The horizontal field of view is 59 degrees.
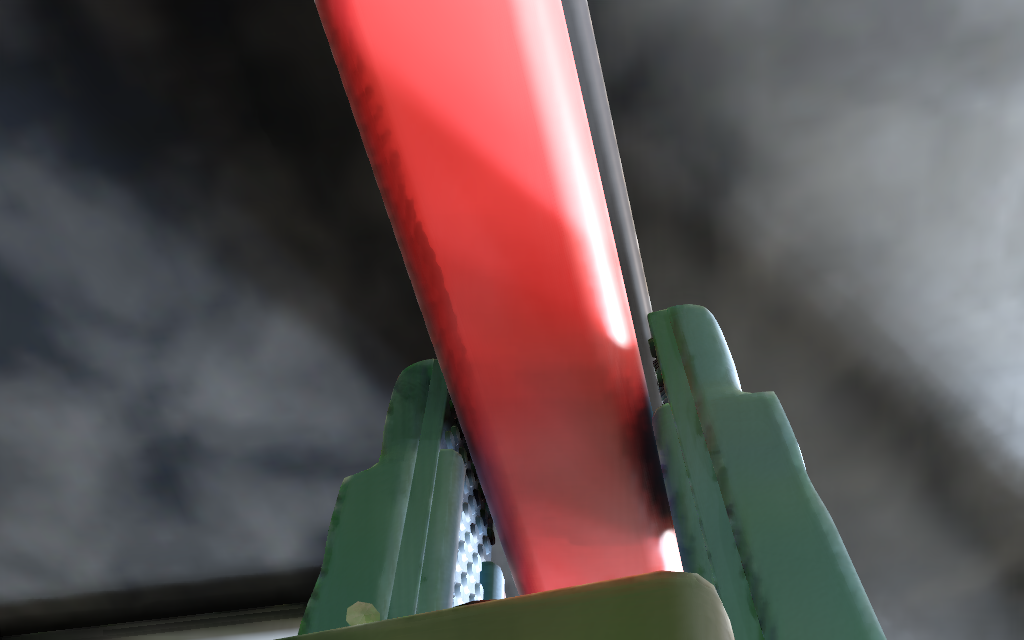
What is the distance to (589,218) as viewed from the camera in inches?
4.46

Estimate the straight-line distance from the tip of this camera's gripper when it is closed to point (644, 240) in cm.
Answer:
6.0

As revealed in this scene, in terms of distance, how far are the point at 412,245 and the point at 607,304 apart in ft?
0.087

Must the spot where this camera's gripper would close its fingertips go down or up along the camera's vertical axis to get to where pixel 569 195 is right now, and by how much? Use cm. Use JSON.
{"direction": "up", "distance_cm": 2.9}

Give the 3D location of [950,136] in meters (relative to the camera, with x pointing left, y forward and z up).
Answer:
(-0.093, 0.192, 0.039)

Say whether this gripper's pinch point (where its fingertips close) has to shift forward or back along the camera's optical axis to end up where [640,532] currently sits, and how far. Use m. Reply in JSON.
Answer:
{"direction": "back", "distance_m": 0.022}

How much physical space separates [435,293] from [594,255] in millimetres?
21

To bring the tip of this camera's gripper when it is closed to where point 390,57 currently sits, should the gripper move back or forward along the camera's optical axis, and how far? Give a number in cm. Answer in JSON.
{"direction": "back", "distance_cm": 5.4}

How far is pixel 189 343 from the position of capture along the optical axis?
219 mm

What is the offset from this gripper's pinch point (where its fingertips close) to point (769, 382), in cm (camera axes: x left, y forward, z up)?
(-5.4, 6.4, -0.1)

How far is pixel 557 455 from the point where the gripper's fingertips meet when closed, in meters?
0.029

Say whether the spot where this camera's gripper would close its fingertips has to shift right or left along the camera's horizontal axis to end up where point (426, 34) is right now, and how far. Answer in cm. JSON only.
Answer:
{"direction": "left", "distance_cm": 1.9}

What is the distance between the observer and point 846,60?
0.185 meters

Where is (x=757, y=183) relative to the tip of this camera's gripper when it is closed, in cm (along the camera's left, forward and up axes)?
(-4.4, 4.0, 4.4)

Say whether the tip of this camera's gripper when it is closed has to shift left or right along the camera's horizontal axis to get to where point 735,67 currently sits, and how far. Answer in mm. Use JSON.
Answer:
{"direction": "right", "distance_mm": 36}

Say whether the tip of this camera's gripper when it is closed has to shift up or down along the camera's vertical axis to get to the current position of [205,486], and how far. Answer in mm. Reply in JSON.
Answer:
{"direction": "down", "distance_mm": 30}

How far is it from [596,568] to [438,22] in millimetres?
84

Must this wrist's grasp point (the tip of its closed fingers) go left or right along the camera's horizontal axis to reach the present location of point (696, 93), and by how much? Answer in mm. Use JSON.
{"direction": "right", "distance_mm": 29}

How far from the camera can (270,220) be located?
0.203 meters

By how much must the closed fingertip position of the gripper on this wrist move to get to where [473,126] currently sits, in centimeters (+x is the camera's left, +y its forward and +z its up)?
(1.4, -5.1, 3.7)
